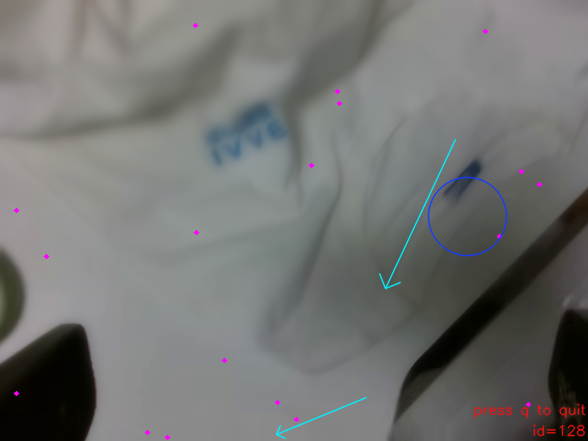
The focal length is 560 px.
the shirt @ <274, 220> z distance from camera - 34 cm
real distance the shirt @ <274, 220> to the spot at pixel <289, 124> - 6 cm
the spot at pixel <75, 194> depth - 32 cm
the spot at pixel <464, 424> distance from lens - 36 cm
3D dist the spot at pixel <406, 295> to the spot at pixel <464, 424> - 9 cm
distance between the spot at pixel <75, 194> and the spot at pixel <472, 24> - 28 cm
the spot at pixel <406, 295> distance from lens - 36 cm
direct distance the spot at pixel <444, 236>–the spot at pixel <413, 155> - 6 cm
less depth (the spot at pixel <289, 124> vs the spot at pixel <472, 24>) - the spot at pixel <289, 124>
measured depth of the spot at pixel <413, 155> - 37 cm
